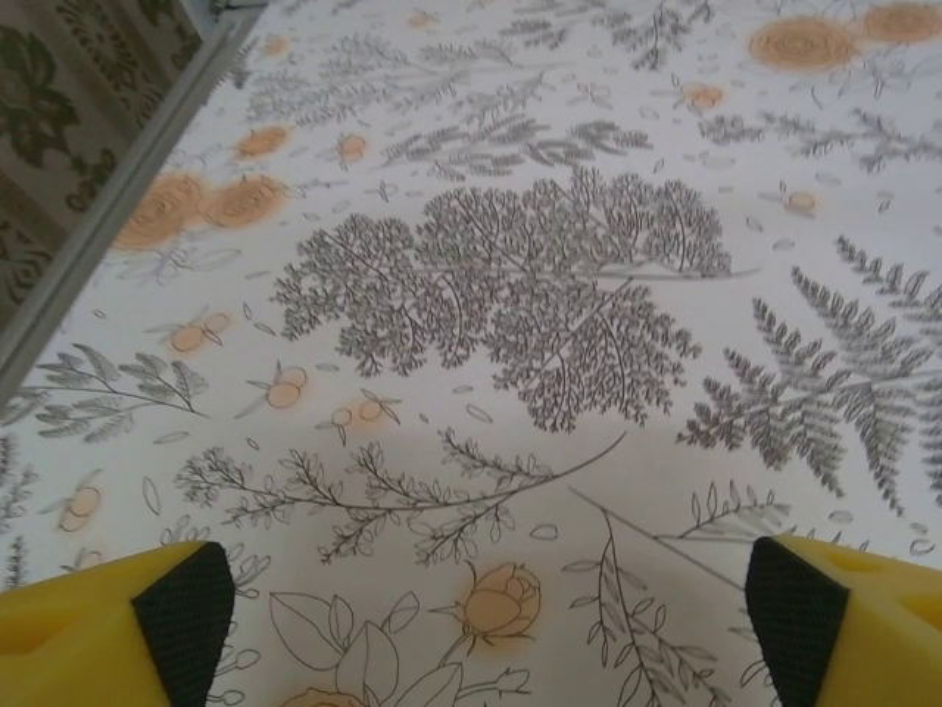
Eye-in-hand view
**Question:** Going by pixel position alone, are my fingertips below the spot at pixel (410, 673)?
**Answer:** No.

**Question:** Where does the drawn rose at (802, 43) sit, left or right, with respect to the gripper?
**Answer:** Right.

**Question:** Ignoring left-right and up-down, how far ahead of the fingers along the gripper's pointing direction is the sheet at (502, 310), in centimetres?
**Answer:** 10.6 cm.

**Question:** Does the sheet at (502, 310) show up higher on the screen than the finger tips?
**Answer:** Yes.

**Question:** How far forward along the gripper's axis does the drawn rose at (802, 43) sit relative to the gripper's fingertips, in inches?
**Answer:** 7.9 in.

